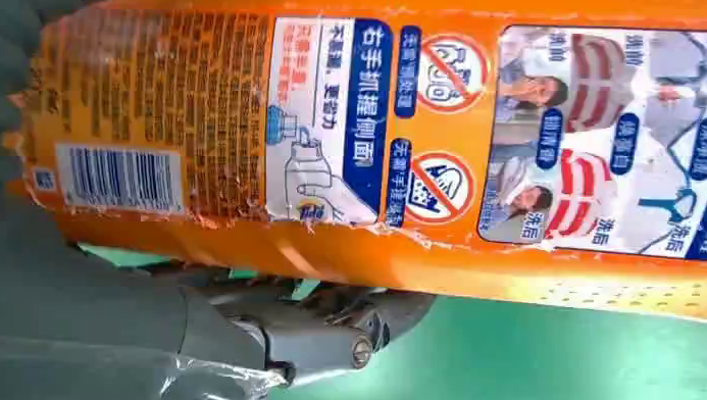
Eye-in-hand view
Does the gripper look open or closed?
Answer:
It looks at least partly open.
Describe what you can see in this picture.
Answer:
A large orange container with a worn, peeling label fills the upper part of the view, with its Chinese text and pictures turned sideways. The label has a barcode, a drawing of a hand, two crossed-out symbols and before-and-after washing photos. Dark grey gripper parts are at the left and bottom, over a plain green surface.
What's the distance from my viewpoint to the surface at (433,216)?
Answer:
10.1 centimeters.
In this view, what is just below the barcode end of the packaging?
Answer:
A dark grey gripper part.
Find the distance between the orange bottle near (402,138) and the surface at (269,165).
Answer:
3.1 centimeters.
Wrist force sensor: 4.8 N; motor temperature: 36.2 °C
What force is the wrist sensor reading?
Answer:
The wrist force sensor reads 4.8 N.
